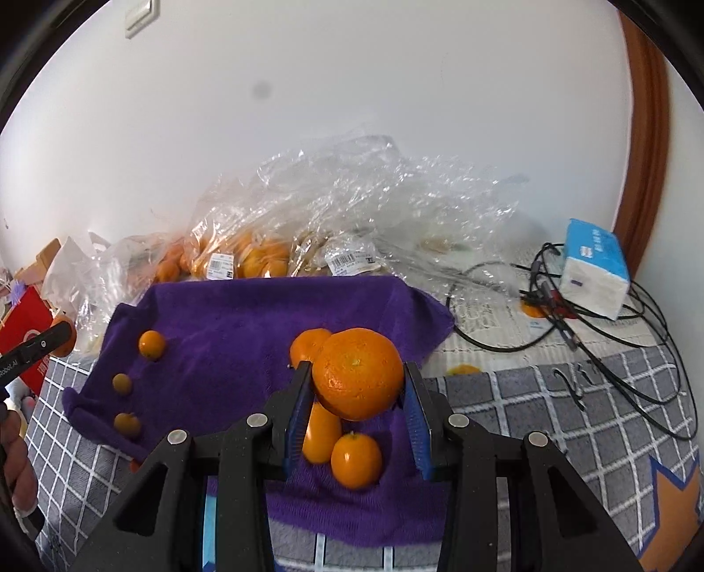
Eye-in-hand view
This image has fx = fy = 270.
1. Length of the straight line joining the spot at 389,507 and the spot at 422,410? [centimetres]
7.4 centimetres
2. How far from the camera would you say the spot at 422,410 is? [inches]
3.2 inches
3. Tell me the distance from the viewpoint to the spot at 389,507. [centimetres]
10.3 centimetres
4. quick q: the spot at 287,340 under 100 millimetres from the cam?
No
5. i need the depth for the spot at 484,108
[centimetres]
26.4 centimetres
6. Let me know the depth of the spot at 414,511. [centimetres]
9.9 centimetres
